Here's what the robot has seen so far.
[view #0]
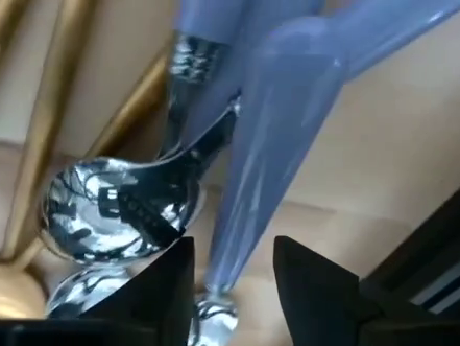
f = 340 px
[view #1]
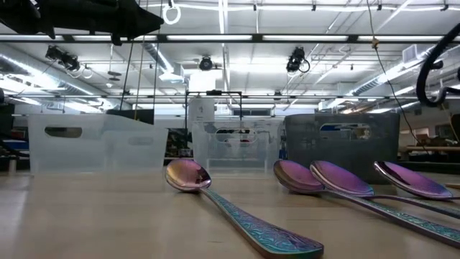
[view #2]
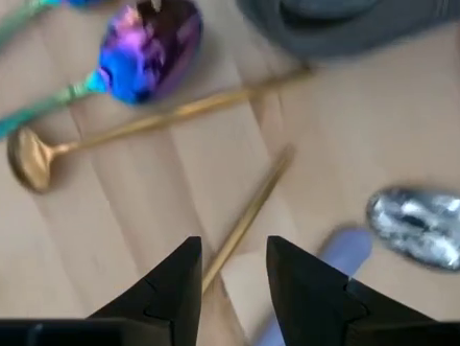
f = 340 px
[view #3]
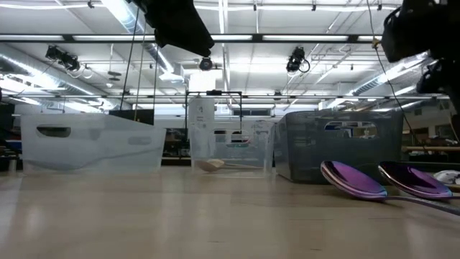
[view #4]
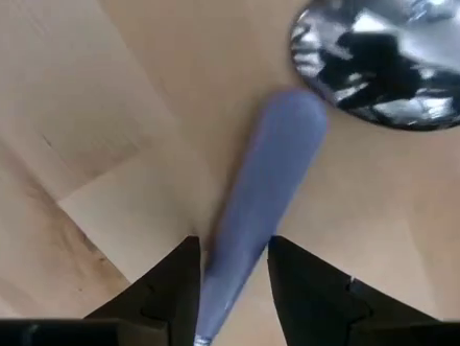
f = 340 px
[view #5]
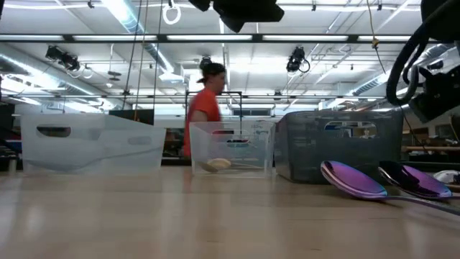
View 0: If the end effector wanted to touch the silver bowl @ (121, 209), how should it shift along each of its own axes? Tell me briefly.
Approximately 3.2 cm left, 2.1 cm up and 1.8 cm back.

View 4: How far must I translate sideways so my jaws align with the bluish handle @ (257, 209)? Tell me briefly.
About 0.4 cm right, I think.

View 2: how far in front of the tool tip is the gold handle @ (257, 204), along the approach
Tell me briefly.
Something like 6.0 cm.

